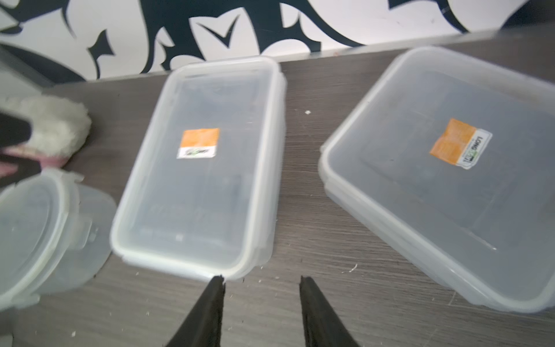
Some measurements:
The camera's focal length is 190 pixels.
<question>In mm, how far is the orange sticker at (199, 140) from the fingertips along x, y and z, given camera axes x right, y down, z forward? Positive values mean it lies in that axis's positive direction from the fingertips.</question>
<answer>-72, -84, 108</answer>
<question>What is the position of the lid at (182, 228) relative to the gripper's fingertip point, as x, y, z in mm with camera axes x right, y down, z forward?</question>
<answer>-77, -7, 78</answer>
